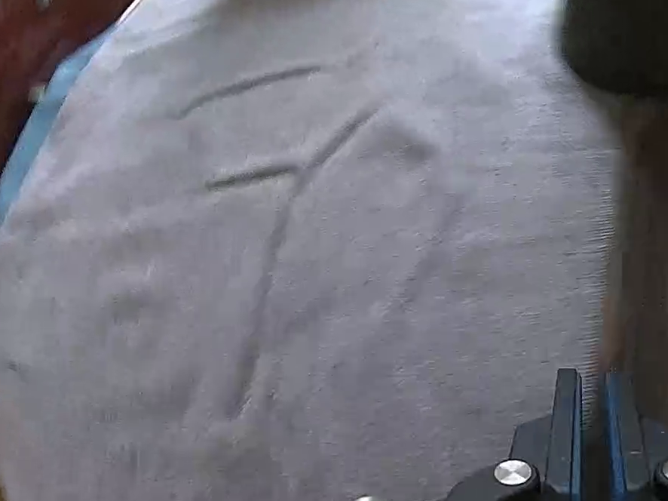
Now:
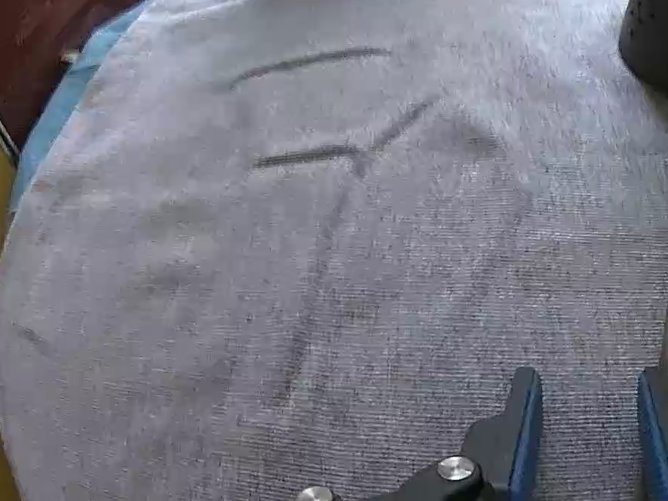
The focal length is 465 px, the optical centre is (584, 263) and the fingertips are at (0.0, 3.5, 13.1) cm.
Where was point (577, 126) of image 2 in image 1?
[510, 126]
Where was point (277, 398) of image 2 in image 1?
[230, 411]
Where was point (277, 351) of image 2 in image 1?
[230, 366]
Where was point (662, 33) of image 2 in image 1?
[591, 27]
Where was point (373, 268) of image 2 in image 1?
[314, 281]
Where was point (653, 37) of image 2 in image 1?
[583, 32]
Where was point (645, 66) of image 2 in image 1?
[578, 62]
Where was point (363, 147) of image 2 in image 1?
[303, 163]
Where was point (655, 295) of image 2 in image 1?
[588, 289]
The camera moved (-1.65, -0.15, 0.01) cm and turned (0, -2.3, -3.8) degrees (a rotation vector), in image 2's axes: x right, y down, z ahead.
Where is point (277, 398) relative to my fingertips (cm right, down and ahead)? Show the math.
Same point in image 1: (230, 411)
Lens distortion: too large to triangulate
Estimated depth ~ 11.1 cm
Right of the camera ~ -9.1 cm
Down from the camera ~ 4.0 cm
Offset = (right, down, depth) - fingertips = (-9.1, 4.0, 11.1) - (0.0, 3.5, 13.1) = (-9.1, 0.5, -2.0) cm
Is that point where the fingertips would close? no
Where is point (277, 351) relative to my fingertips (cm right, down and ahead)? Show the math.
Same point in image 1: (230, 366)
Lens distortion: too large to triangulate
Estimated depth ~ 11.8 cm
Right of the camera ~ -9.4 cm
Down from the camera ~ 2.7 cm
Offset = (right, down, depth) - fingertips = (-9.4, 2.7, 11.8) - (0.0, 3.5, 13.1) = (-9.4, -0.8, -1.3) cm
Is that point where the fingertips would close? no
